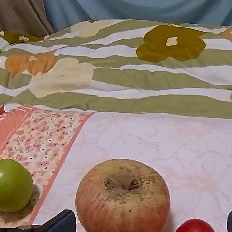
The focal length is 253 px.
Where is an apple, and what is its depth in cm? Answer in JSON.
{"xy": [123, 204], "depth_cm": 16.2}
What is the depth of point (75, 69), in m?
0.836
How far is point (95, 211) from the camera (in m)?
0.163
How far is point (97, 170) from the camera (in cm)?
18.4
